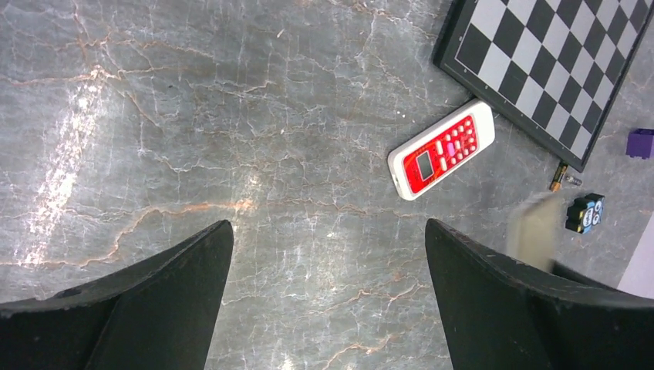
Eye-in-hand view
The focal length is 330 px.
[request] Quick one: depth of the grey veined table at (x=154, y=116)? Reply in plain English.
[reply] From the viewpoint of this photo, the grey veined table at (x=154, y=116) is 221 mm away.
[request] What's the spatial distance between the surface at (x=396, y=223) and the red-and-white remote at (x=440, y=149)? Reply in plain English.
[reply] The distance of the surface at (x=396, y=223) from the red-and-white remote at (x=440, y=149) is about 87 mm.
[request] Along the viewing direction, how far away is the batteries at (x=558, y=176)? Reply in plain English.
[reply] The camera sees the batteries at (x=558, y=176) at a depth of 464 mm.
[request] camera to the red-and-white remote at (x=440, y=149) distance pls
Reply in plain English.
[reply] The depth of the red-and-white remote at (x=440, y=149) is 326 mm.
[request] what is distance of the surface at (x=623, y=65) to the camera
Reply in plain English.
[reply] The surface at (x=623, y=65) has a depth from the camera of 446 mm.
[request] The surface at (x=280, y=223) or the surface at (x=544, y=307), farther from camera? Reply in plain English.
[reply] Given the surface at (x=280, y=223) and the surface at (x=544, y=307), the farther one from the lens is the surface at (x=280, y=223).
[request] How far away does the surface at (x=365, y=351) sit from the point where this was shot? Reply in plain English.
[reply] From the lens, the surface at (x=365, y=351) is about 373 mm away.
